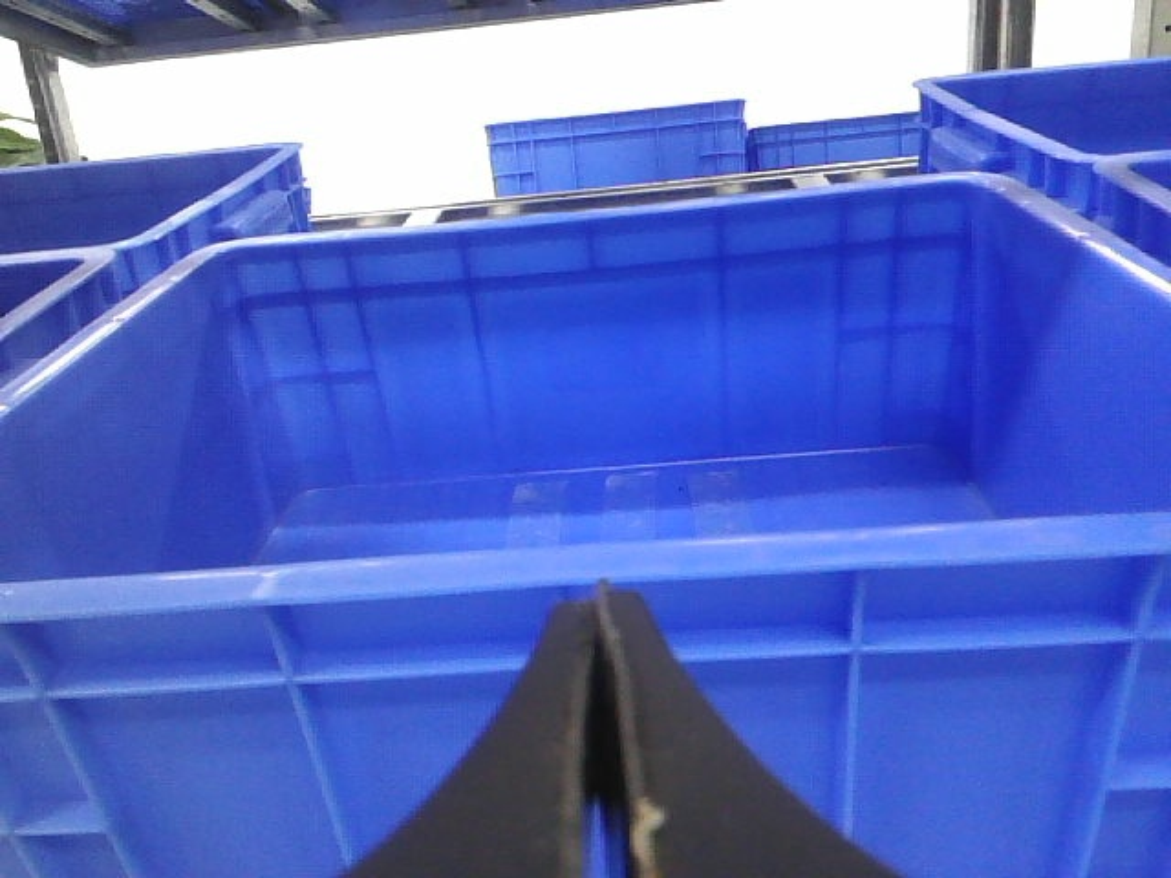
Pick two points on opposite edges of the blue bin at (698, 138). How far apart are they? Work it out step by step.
Real size: about 40.2 cm
Opposite edges: (492, 161), (745, 136)
Size in pixels = sqrt((745 - 492)^2 + (161 - 136)^2) = 254 px
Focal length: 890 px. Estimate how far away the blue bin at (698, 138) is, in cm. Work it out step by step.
Depth = focal length * real size / size in pixels = 890 * 40.2 / 254 = 140.9 cm
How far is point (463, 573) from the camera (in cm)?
20.9
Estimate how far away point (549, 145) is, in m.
1.421
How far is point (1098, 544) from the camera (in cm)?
19.4
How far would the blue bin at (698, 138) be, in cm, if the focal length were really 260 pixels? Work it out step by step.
Depth = focal length * real size / size in pixels = 260 * 40.2 / 254 = 41.1 cm
